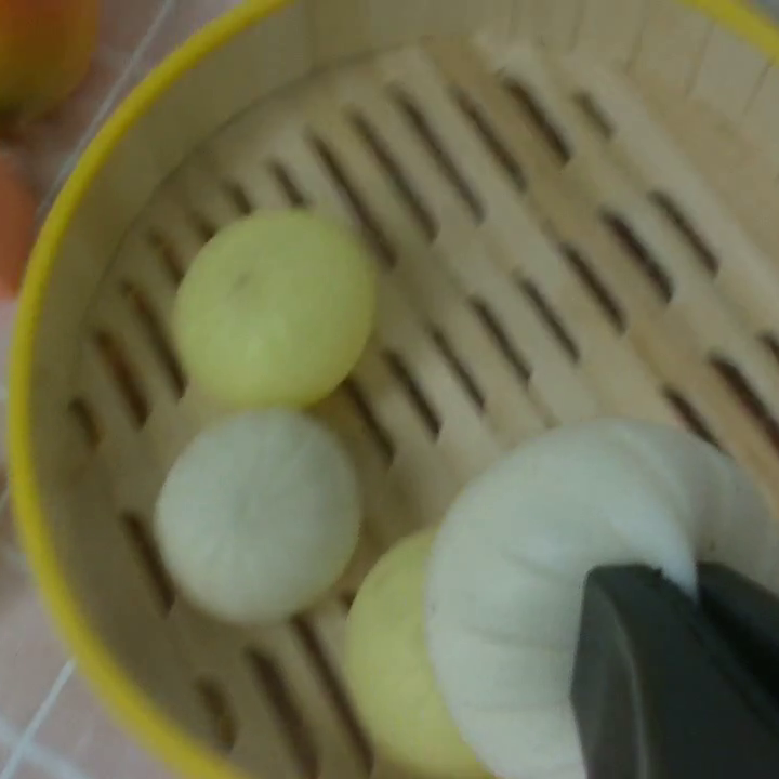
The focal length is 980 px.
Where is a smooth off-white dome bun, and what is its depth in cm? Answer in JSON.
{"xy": [614, 493], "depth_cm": 10.9}
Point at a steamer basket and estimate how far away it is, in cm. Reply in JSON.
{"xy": [599, 163], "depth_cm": 28.4}
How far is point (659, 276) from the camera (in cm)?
27.3
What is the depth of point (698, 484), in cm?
10.9
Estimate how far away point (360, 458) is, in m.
0.27
